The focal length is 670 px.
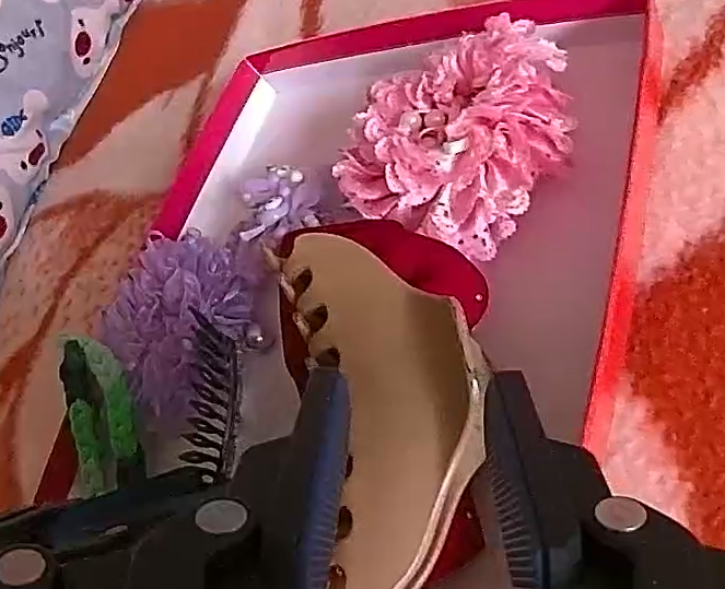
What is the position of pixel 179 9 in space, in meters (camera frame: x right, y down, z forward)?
(-0.139, -0.209, 0.458)

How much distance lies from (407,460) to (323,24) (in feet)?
0.89

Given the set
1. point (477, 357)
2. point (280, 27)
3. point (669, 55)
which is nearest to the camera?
point (477, 357)

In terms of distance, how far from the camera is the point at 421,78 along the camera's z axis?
23.1 cm

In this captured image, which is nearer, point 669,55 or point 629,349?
point 629,349

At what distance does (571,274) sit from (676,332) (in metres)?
0.04

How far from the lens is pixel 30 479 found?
0.31 m

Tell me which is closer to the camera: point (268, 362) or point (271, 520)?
point (271, 520)

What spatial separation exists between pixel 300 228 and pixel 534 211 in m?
0.08

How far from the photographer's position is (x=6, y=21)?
40.0cm

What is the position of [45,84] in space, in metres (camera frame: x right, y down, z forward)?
(-0.233, -0.146, 0.435)

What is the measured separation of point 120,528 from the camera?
0.585 ft

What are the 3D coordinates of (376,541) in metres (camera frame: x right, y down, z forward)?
(0.003, 0.062, 0.162)

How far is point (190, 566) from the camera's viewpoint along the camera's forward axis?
0.248 ft

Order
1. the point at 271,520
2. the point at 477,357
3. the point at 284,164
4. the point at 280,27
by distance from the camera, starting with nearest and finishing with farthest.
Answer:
the point at 271,520, the point at 477,357, the point at 284,164, the point at 280,27

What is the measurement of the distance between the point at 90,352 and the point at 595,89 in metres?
0.22

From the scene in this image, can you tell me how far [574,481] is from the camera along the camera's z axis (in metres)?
0.09

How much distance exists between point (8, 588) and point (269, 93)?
0.996 ft

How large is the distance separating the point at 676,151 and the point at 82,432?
0.25m

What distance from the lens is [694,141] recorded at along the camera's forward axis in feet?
0.68

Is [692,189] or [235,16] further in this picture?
[235,16]

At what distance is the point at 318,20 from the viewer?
1.183 feet

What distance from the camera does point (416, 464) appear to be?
0.17m
